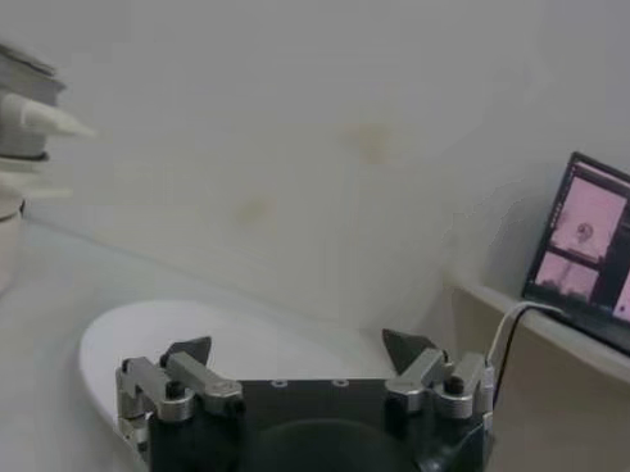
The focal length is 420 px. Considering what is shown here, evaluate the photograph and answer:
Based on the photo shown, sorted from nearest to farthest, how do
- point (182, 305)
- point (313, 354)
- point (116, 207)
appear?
1. point (182, 305)
2. point (313, 354)
3. point (116, 207)

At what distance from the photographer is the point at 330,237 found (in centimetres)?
77.1

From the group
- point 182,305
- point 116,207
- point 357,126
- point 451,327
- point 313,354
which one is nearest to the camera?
point 182,305

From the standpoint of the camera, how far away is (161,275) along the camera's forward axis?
655 mm

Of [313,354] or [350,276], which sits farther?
[350,276]

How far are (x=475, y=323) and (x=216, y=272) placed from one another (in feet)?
1.646

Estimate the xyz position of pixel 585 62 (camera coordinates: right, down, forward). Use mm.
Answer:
(496, -320, 821)

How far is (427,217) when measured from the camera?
80.5 cm

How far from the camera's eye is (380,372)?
0.635 metres

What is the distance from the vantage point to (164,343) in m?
0.433

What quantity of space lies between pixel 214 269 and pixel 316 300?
0.635 ft

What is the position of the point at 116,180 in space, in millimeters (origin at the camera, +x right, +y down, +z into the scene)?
(-333, -93, 681)

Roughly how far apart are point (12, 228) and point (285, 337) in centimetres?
34.2

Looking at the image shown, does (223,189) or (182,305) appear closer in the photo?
(182,305)

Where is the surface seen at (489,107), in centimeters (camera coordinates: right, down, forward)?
(31.4, -23.4, 79.7)

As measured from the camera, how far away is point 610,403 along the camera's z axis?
3.047 feet

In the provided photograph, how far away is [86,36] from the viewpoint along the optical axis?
66.3 cm

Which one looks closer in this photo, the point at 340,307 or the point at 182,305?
the point at 182,305

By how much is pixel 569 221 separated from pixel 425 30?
411mm

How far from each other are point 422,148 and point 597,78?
0.359 m

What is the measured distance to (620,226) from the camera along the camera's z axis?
2.559 feet

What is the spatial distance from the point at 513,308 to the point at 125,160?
64.8cm

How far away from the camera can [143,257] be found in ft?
2.301
